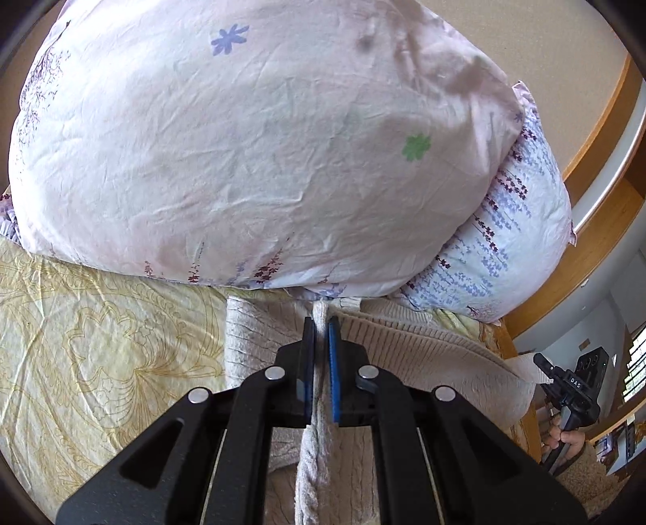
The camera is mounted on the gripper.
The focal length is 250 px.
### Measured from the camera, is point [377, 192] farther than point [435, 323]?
no

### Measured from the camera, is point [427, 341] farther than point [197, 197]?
yes

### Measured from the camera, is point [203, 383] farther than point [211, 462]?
yes

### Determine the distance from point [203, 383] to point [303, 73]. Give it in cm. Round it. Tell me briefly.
Measured in 3D, the distance from point [203, 383] to point [303, 73] is 23 cm.

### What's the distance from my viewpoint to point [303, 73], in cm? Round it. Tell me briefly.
From the viewpoint of this photo, point [303, 73] is 10 cm away.

